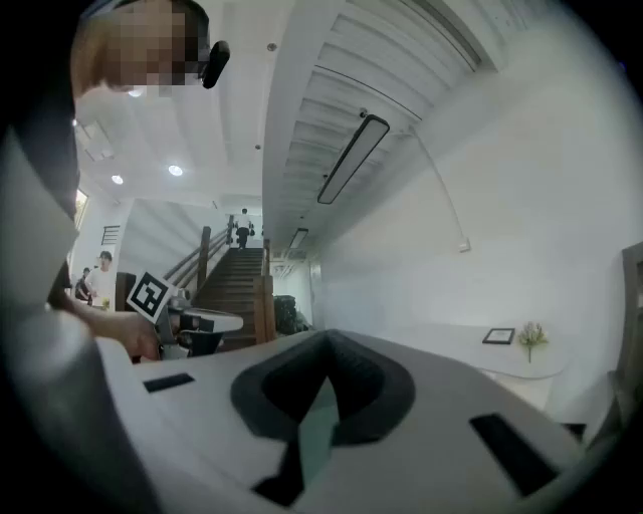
Q1. Tell me the distance from the viewpoint to the surface at (186, 260). Answer in meters.
A1. 2.13

Q2. Is the surface at (294, 227) more than 6 metres from where the picture was taken? Reply YES or NO.
A2. NO.

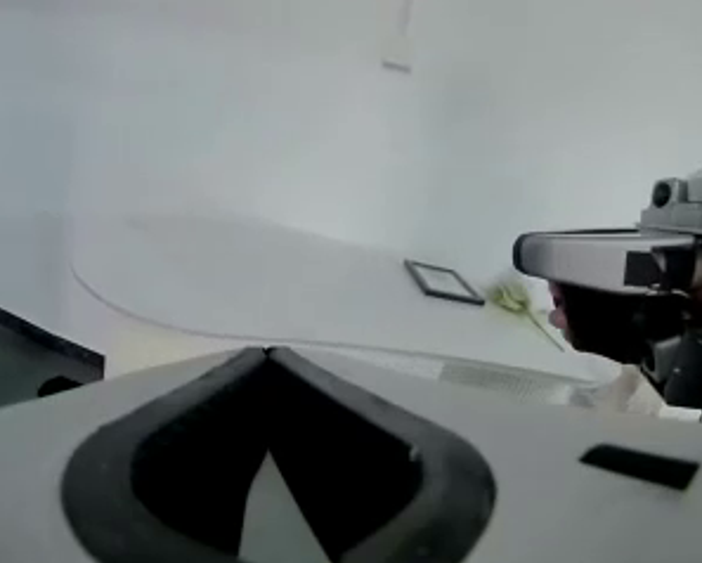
Q3. Tell me the distance from the viewpoint to the surface at (69, 41). Answer in meters.
A3. 0.76

Q4. Is the surface at (154, 334) more than 0.3 metres from where the picture was taken? Reply YES or NO.
A4. YES.

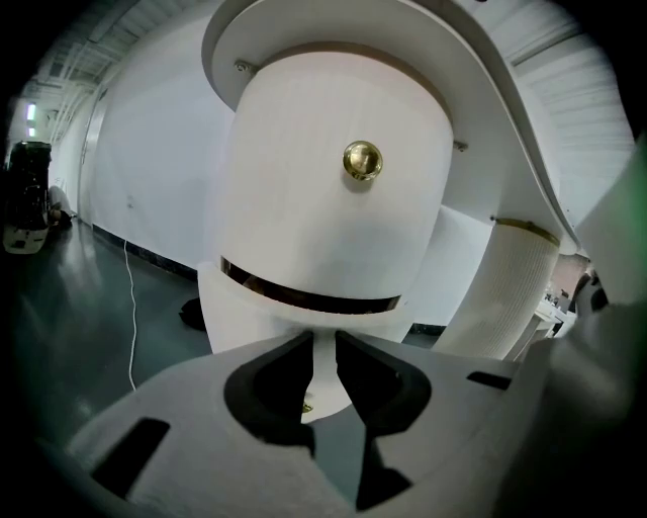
Q5. Tell me the distance from the viewpoint to the surface at (303, 254). Answer in meters.
A5. 0.12

Q6. Is the surface at (348, 120) more than 0.22 metres from where the picture was taken? Reply YES or NO.
A6. NO.

